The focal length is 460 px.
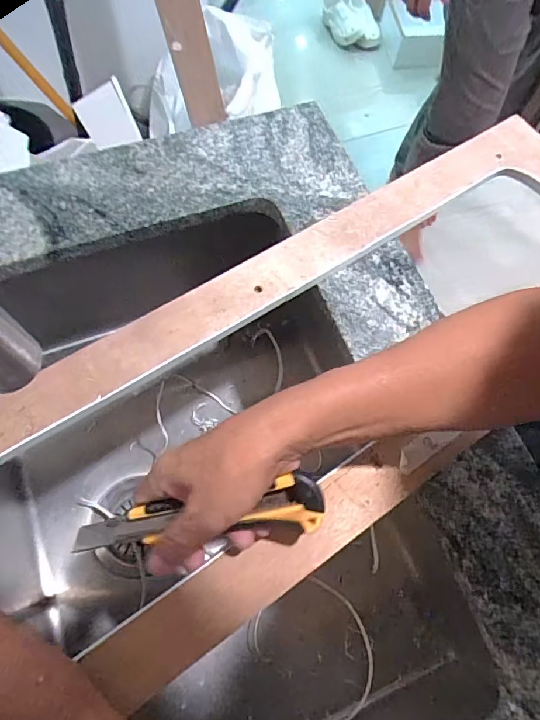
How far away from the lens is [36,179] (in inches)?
17.95

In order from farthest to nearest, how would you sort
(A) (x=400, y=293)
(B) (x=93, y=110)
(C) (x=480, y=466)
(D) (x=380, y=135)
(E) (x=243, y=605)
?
(D) (x=380, y=135), (B) (x=93, y=110), (A) (x=400, y=293), (C) (x=480, y=466), (E) (x=243, y=605)

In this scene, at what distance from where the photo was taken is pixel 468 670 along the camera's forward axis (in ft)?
1.625

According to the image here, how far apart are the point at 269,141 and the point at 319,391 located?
12.94 inches

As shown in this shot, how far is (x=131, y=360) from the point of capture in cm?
37.5

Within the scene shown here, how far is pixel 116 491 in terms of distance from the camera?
56.0cm

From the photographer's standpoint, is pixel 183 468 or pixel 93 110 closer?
pixel 183 468

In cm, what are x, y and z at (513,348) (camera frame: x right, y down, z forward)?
(15.6, -0.7, 29.3)

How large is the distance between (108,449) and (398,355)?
0.420 metres

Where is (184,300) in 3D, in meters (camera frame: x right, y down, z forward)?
(-0.076, -0.052, 0.402)

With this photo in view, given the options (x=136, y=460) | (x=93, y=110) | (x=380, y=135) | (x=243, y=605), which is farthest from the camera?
(x=380, y=135)

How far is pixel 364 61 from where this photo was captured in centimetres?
186.4

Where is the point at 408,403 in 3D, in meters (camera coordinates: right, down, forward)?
(0.090, 0.028, 0.298)

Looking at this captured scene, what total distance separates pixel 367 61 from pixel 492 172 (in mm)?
1736

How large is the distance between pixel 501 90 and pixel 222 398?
0.943 meters

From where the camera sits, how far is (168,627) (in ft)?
1.013

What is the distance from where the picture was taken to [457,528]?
0.356 meters

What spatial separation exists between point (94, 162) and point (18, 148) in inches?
6.32

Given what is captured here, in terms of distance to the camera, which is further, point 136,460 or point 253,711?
point 136,460

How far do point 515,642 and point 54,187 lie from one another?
0.557m

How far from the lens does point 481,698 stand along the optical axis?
18.91 inches

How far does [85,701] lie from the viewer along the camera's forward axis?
25.8cm

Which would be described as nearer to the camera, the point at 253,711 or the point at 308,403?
the point at 308,403
